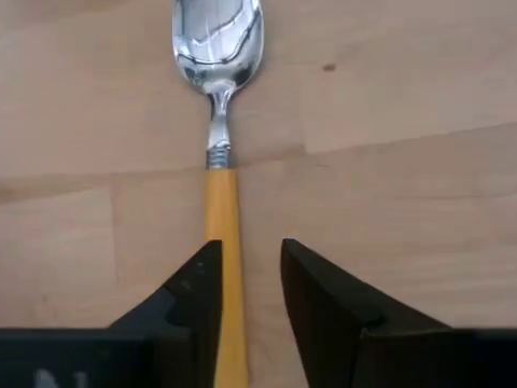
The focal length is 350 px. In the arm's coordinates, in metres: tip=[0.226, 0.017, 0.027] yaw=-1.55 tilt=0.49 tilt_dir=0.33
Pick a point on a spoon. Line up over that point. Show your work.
Spoon: at (222, 205)
Spot straight below the gripper: (252, 256)
Error right in the picture ≈ -0.011 m
Error up in the picture ≈ 0.018 m
Picture right, in the arm's axes = (cos(yaw), sin(yaw)) = (cos(-1.55), sin(-1.55)) = (0.021, -1.000)
Picture up, in the arm's axes = (-sin(yaw), cos(yaw)) = (1.000, 0.021)
Move = error right × picture right + error up × picture up = -0.011 × (0.021, -1.000) + 0.018 × (1.000, 0.021) = (0.018, 0.011) m
New position = tip + move = (0.226, 0.017) + (0.018, 0.011) = (0.244, 0.028) m
Length of the move = √(0.018² + 0.011²) = 0.021 m
Lined up before moving (within 0.02 m)? 0.021 ≥ 0.02, so no
